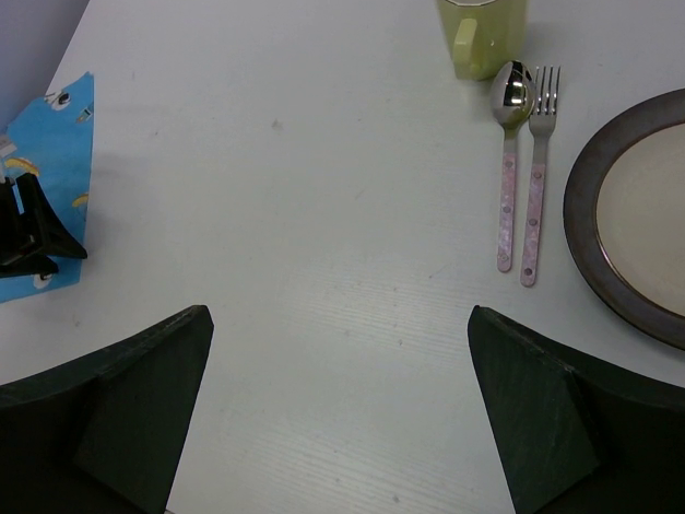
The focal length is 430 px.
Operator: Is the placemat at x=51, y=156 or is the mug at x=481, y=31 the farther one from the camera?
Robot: the placemat
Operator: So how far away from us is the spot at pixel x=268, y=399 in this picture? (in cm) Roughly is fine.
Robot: 42 cm
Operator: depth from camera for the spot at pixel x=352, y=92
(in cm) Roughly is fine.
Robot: 50 cm
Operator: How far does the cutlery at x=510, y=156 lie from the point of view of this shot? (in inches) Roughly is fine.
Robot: 16 in
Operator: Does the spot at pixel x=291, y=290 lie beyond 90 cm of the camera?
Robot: no
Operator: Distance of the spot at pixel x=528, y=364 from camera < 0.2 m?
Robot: yes
